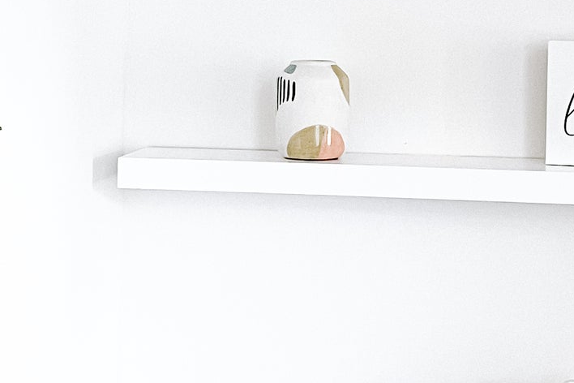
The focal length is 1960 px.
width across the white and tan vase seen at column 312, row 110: 0.11 meters.
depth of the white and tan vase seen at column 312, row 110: 2.97 meters.
